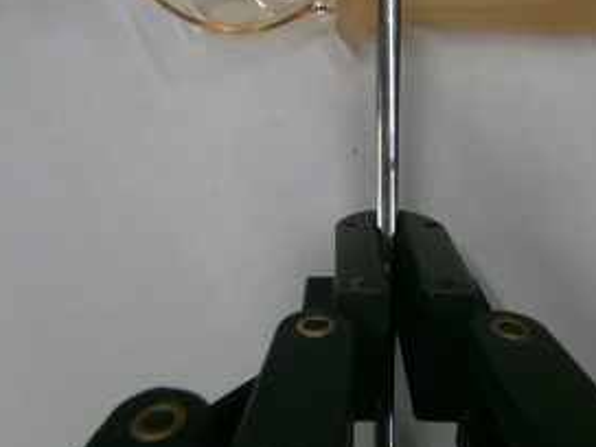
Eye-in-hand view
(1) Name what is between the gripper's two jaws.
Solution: a thin metal rod
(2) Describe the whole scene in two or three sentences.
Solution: A black robotic gripper reaches in from the bottom of the view, with a thin, shiny metal rod between its jaws. Below it is a plain, pale surface. At the top edge, partly out of view, are a clear, rounded item with a thin gold-coloured rim and a tan, elongated object.
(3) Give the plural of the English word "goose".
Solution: geese
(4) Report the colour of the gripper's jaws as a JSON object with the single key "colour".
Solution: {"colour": "black"}
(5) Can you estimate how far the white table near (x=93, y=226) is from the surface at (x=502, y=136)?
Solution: 4.2 inches
